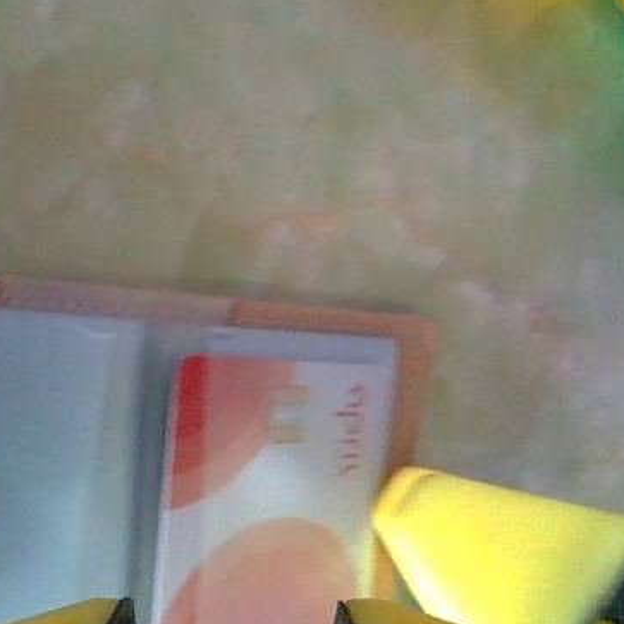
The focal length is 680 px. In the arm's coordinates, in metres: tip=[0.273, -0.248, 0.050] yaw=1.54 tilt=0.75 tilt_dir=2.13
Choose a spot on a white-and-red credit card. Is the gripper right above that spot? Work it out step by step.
White-and-red credit card: at (270, 483)
Where the gripper would land: (140, 536)
Gap right in the image ~ 0.028 m
Gap up in the image ~ 0.005 m
Image right, in the arm's axes = (cos(yaw), sin(yaw)) = (cos(1.54), sin(1.54)) = (0.031, 1.000)
Image up, in the arm's axes = (-sin(yaw), cos(yaw)) = (-1.000, 0.031)
Move = gap right * image right + gap up * image up = 0.028 * (0.031, 1.000) + 0.005 * (-1.000, 0.031) = (-0.004, 0.028) m
New position = tip + move = (0.273, -0.248) + (-0.004, 0.028) = (0.269, -0.220) m
Length of the move = sqrt((-0.004)**2 + 0.028**2) = 0.028 m
Lined up (within 0.02 m)? 0.028 >= 0.02, so no
